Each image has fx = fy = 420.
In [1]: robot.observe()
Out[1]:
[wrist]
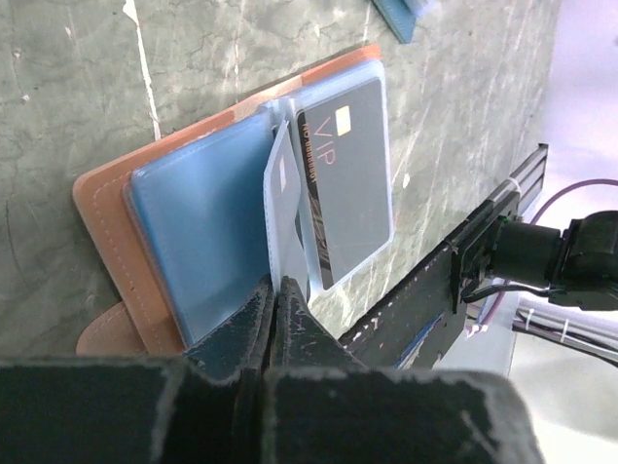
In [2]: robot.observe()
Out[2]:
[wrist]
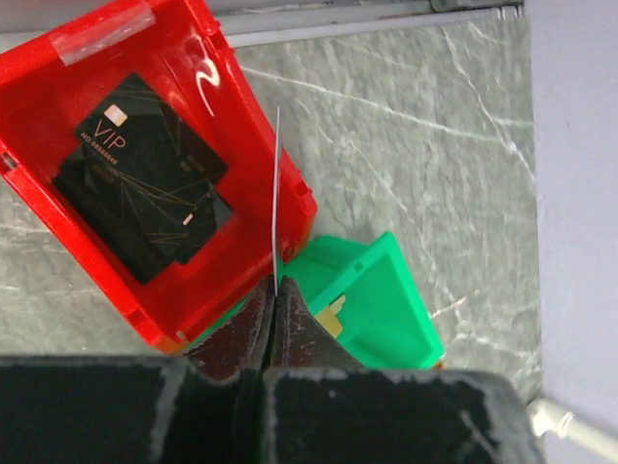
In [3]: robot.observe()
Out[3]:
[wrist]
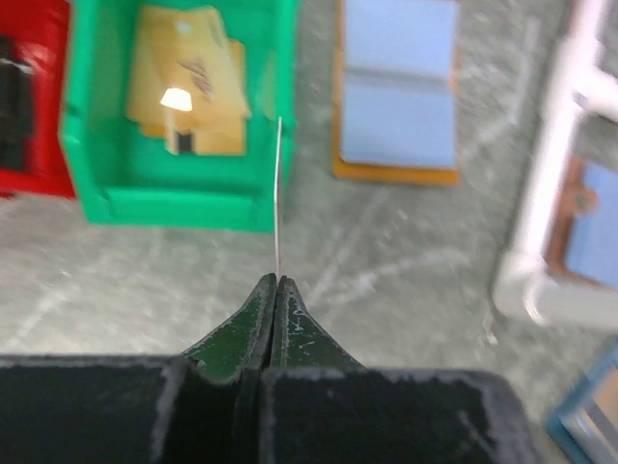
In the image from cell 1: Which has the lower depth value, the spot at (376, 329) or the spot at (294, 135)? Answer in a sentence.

Comparing the spot at (376, 329) with the spot at (294, 135), the nearer to the camera is the spot at (294, 135).

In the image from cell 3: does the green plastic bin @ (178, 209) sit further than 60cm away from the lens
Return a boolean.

false

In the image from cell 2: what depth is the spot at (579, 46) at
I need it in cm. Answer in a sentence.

Along the camera's viewing axis, the spot at (579, 46) is 43.3cm out.

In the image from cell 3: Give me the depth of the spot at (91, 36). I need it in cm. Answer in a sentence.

The spot at (91, 36) lies at roughly 22.4cm from the camera.

